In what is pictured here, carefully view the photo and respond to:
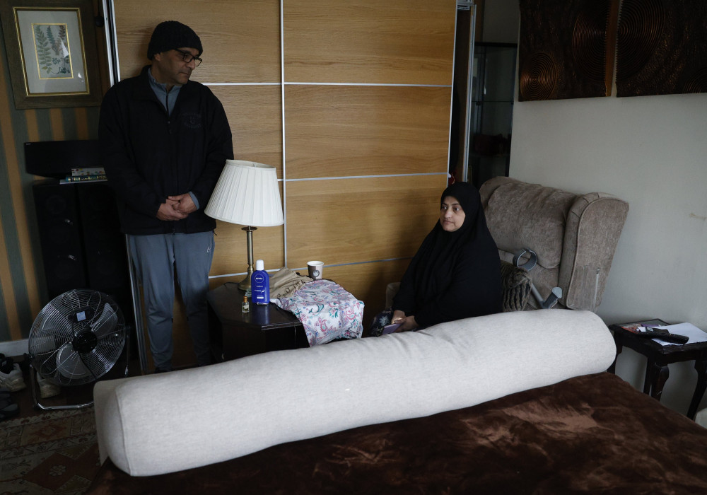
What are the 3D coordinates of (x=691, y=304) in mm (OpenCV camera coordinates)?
(1489, 251, 2346)

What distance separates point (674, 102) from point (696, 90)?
0.18m

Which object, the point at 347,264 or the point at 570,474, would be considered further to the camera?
the point at 347,264

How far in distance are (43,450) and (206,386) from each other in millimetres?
1649

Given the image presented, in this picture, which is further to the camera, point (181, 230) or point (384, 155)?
point (384, 155)

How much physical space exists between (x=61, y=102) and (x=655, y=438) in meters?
3.20

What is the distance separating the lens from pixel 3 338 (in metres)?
3.12

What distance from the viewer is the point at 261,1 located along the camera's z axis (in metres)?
2.63

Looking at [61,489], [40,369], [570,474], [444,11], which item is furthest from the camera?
[444,11]

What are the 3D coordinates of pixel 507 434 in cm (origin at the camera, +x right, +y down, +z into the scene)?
(35, 43, 121)

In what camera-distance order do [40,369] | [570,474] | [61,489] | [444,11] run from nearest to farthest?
[570,474] → [61,489] → [40,369] → [444,11]

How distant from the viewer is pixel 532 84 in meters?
3.17

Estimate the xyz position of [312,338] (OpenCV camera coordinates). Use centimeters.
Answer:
(-18, 39, 229)

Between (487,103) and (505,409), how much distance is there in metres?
3.64

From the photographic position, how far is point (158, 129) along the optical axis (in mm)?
2430

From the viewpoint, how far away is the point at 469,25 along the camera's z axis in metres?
3.24

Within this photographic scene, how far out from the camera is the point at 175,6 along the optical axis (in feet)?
8.14

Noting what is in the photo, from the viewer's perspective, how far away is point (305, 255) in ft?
9.90

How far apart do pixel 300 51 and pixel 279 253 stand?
3.52ft

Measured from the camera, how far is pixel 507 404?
52.0 inches

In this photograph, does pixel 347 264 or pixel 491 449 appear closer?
pixel 491 449

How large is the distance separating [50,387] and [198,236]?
1078mm

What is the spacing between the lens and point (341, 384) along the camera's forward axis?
3.81ft
